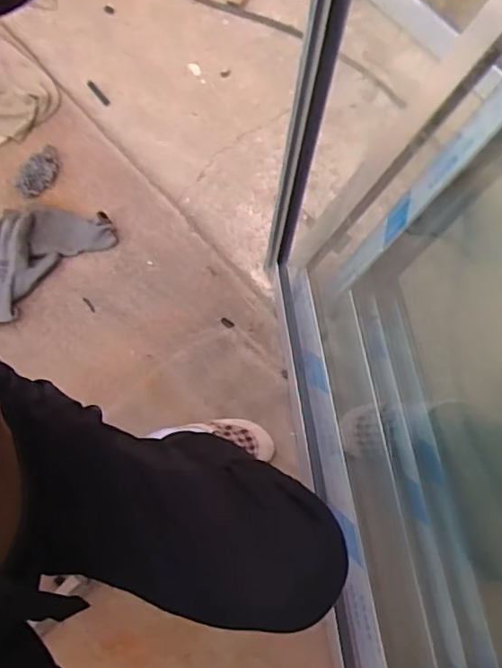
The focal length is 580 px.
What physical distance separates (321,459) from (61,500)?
1.533ft

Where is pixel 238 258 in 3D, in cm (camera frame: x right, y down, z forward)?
(-2.2, -14.0, 111.9)

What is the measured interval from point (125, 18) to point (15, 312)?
75.0cm

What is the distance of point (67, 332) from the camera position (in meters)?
1.076

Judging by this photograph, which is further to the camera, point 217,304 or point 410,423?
point 217,304

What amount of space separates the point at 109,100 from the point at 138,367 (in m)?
0.625

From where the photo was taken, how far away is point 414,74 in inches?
49.96

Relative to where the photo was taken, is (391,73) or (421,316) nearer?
(421,316)

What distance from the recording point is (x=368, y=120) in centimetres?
125.9

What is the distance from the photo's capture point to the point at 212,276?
1101mm

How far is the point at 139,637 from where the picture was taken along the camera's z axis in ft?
2.811

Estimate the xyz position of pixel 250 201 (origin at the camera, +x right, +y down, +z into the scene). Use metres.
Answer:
(0.000, -0.257, 1.164)

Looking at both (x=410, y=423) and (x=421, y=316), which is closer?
(x=410, y=423)

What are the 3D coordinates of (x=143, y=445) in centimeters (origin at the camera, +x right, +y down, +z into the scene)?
(-10.3, 10.7, 55.7)

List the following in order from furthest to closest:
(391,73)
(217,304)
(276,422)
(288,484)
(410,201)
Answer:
(391,73) → (217,304) → (276,422) → (410,201) → (288,484)

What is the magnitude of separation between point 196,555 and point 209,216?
774mm

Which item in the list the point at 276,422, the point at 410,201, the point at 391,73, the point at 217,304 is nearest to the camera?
the point at 410,201

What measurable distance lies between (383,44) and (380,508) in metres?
0.982

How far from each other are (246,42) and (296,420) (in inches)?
34.39

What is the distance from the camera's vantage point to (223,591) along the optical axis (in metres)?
0.507

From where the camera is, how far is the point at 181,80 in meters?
1.307

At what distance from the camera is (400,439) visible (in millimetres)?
909

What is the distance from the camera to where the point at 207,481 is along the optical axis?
515mm
